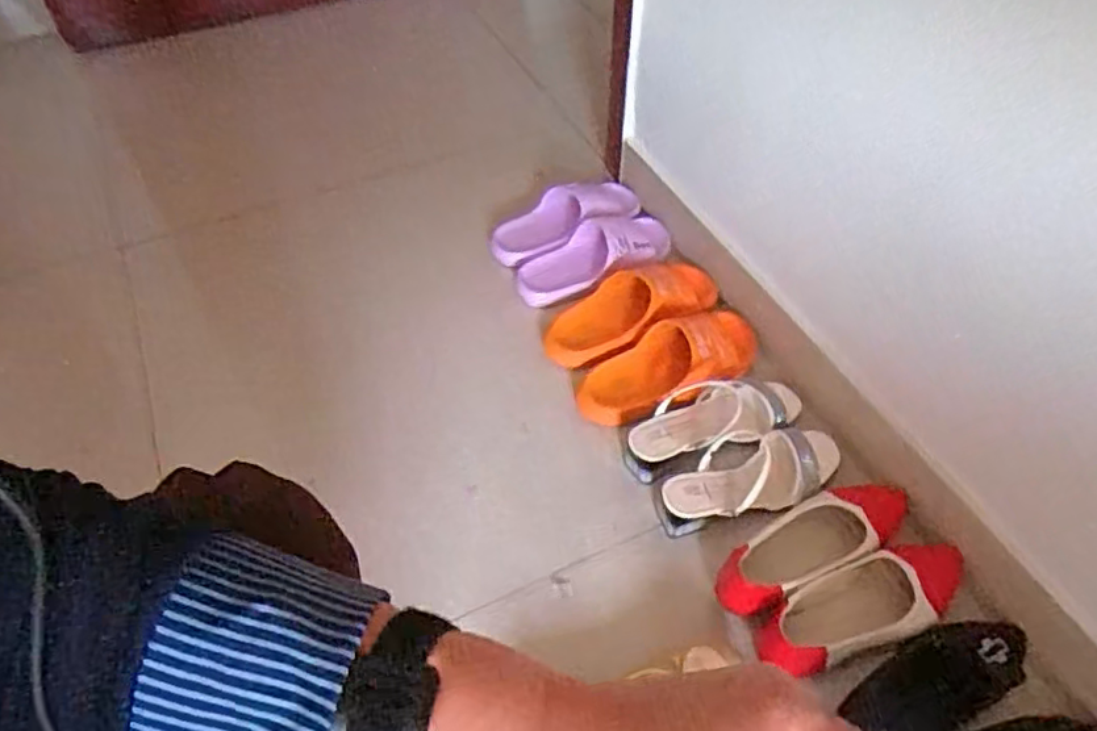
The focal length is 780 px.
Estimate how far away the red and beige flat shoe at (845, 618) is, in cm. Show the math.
Edges: (756, 654), (963, 563)
Physical size parallel to the image plane: about 23.6 cm
Size in the image = sqrt((963 - 756)^2 + (654 - 563)^2) = 226 px
Distance = focal length * physical size / size in the image = 780 * 23.6 / 226 = 81.5 cm
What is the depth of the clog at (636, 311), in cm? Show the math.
Edges: (543, 349), (707, 273)
Physical size parallel to the image plane: about 24.9 cm
Size in the image = sqrt((707 - 543)^2 + (349 - 273)^2) = 181 px
Distance = focal length * physical size / size in the image = 780 * 24.9 / 181 = 107.3 cm
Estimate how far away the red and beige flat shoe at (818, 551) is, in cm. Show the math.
Edges: (715, 591), (904, 491)
Physical size parallel to the image plane: about 23.3 cm
Size in the image = sqrt((904 - 715)^2 + (591 - 491)^2) = 214 px
Distance = focal length * physical size / size in the image = 780 * 23.3 / 214 = 84.9 cm
